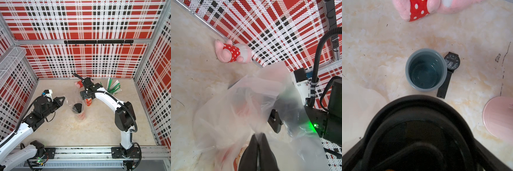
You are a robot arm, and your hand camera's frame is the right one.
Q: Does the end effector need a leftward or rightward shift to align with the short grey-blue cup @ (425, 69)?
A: right
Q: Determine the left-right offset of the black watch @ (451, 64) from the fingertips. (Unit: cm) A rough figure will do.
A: 9 cm right
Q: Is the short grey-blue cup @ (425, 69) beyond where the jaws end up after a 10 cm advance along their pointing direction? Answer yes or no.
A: yes
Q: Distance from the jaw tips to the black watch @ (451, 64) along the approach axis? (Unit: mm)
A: about 182 mm
